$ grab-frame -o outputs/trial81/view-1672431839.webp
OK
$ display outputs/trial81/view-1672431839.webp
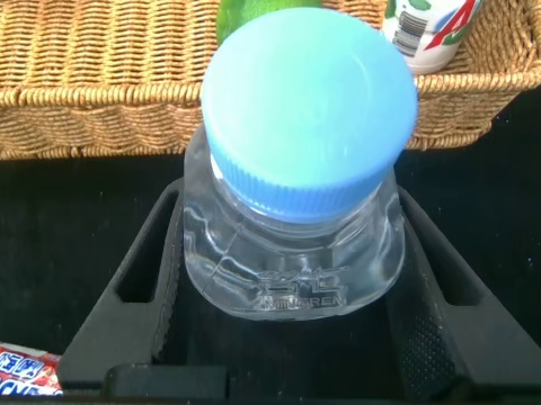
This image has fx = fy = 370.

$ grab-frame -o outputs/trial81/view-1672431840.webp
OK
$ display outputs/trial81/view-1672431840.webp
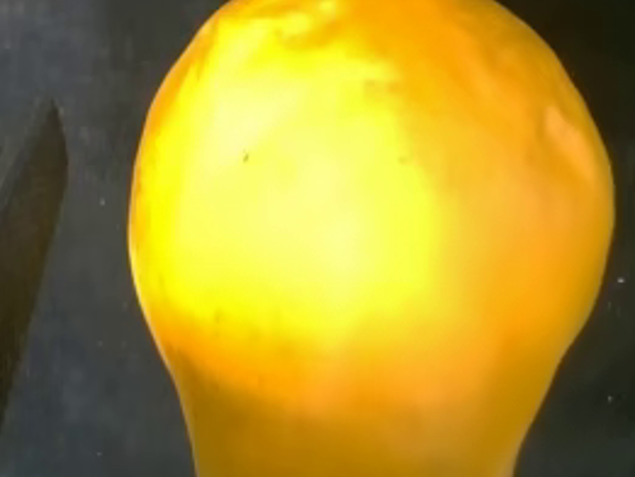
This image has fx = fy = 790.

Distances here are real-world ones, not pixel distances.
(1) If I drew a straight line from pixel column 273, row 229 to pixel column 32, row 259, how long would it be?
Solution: Close to 1.7 inches.
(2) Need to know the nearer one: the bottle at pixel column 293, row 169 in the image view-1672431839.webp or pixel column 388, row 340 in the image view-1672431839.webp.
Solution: The bottle at pixel column 293, row 169 in the image view-1672431839.webp is the nearer one.
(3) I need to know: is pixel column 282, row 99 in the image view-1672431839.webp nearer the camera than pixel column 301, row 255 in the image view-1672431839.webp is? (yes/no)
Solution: yes
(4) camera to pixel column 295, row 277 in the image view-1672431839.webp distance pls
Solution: It's roughly 3.7 inches from the lens.
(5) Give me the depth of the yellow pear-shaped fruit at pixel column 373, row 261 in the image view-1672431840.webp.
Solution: Somewhere near 3.3 inches.
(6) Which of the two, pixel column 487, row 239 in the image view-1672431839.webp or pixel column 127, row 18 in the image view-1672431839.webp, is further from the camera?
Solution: That's pixel column 127, row 18 in the image view-1672431839.webp.
